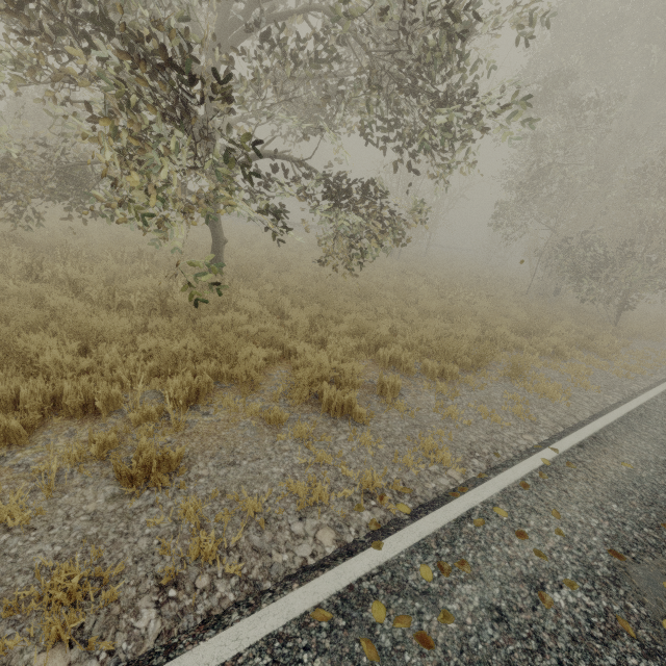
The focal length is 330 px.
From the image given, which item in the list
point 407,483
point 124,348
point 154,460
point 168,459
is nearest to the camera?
point 154,460

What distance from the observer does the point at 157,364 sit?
5105mm

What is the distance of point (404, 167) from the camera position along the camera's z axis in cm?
2244

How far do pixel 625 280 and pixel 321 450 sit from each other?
1642cm

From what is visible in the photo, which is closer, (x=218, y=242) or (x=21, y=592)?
(x=21, y=592)

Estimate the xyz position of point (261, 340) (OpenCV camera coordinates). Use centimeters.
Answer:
(-143, 16, 666)

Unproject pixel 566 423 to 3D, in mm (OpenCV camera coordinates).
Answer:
(4330, 1668, 6172)

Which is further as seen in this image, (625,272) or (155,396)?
(625,272)

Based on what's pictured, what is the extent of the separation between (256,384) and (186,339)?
1434mm

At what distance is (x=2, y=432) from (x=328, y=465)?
342cm

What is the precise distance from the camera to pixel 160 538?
9.43 ft

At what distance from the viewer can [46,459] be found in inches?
133

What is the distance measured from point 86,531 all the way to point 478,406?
231 inches

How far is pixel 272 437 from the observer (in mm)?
4328

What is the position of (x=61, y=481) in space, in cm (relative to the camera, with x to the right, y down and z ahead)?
(-260, 142, 320)

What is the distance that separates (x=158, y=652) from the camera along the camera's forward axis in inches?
83.7

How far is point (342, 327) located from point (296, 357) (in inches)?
57.7

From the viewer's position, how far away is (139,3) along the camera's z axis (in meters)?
4.60

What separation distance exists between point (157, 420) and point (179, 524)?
1.56 meters

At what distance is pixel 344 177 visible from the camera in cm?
854

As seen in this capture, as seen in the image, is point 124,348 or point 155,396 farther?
point 124,348

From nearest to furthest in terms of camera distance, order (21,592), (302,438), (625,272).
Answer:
(21,592) < (302,438) < (625,272)

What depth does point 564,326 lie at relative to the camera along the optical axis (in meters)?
12.6
